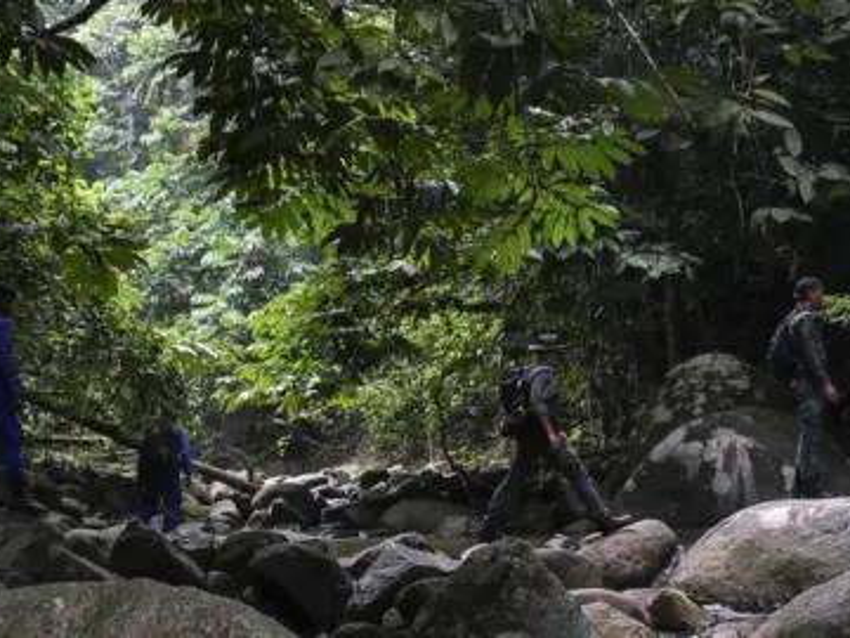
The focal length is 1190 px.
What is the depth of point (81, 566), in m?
5.83
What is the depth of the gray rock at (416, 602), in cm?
600.8
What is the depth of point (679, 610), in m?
6.00
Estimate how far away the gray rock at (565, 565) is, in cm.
689.8
